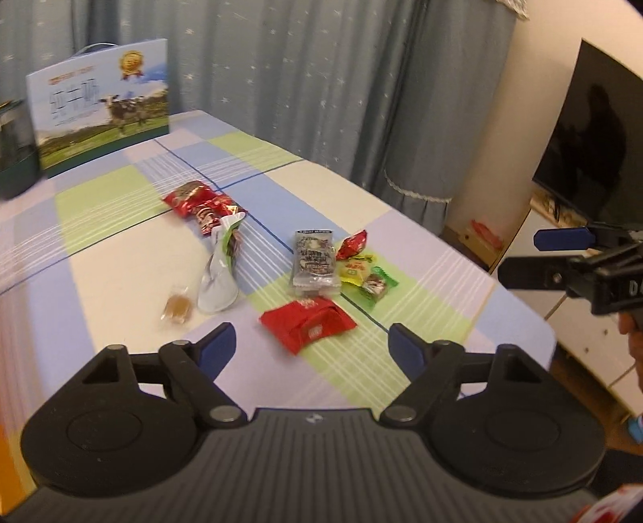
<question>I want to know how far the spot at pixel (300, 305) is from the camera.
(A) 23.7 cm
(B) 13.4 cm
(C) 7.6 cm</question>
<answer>(A)</answer>
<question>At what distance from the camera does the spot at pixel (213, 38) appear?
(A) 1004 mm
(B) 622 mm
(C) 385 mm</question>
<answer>(B)</answer>
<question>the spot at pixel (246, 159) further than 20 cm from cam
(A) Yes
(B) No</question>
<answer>(A)</answer>
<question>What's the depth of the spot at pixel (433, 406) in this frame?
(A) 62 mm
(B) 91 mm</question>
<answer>(A)</answer>
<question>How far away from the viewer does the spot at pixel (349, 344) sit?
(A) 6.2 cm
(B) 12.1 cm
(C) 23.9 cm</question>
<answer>(C)</answer>
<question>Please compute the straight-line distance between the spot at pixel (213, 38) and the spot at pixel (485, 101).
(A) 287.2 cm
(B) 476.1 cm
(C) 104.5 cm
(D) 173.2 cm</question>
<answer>(C)</answer>
